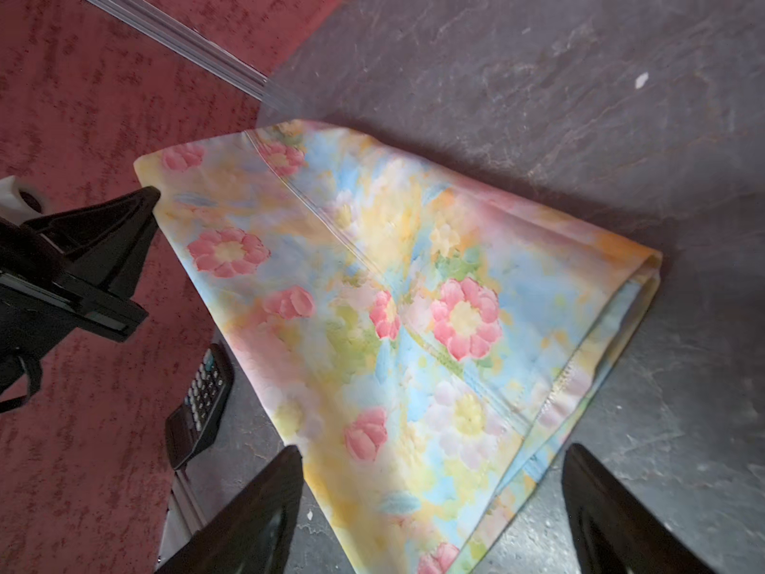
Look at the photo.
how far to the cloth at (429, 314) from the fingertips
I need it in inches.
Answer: ~5 inches.
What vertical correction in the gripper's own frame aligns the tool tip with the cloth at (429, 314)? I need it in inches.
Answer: 1 inch down.
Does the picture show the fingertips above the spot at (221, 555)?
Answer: Yes.
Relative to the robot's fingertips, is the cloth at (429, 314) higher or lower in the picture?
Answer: The cloth at (429, 314) is higher in the picture.
